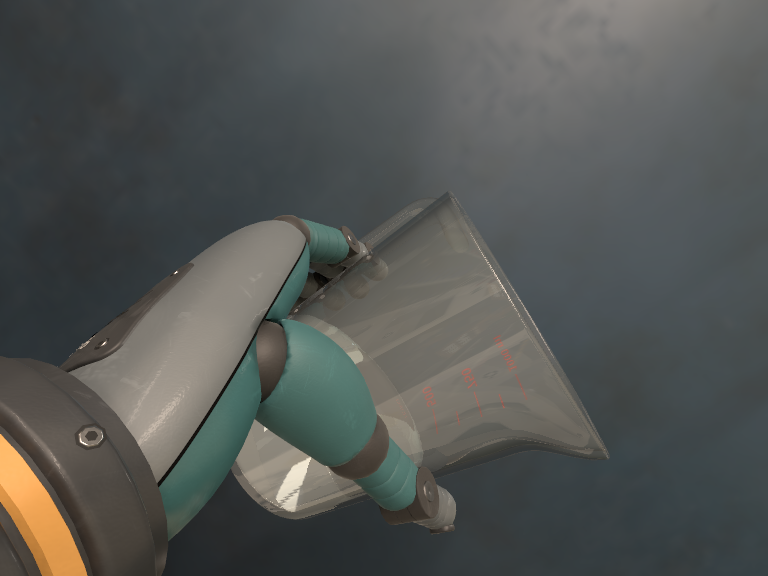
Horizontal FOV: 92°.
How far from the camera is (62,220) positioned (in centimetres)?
38.2

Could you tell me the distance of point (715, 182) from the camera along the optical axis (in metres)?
0.346

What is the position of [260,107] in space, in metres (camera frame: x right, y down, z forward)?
(-0.118, -0.172, 0.354)

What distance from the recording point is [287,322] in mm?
102

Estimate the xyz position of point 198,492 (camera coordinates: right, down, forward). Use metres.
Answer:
(-0.036, 0.040, 0.073)

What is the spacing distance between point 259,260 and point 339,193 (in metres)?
0.270

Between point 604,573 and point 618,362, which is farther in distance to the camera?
point 604,573

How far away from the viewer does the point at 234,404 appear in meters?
0.080

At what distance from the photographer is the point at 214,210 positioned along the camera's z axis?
1.222 feet

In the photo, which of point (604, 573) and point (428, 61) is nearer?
point (428, 61)

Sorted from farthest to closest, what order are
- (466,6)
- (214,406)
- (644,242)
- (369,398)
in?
(644,242)
(466,6)
(369,398)
(214,406)

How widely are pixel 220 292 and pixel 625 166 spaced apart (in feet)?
1.265

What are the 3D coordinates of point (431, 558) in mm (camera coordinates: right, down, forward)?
(55, 310, 427)

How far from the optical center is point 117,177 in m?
0.372

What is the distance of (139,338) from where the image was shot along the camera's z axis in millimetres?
79

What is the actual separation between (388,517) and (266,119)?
0.349 m

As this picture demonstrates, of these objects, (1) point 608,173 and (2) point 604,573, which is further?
(2) point 604,573

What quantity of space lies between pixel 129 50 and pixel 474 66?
1.063 ft

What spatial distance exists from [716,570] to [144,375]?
2.010 ft

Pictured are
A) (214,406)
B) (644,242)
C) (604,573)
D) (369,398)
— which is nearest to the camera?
(214,406)

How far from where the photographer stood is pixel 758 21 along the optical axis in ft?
1.058

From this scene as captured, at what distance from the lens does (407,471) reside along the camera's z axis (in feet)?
0.418

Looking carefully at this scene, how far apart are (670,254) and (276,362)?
405 mm
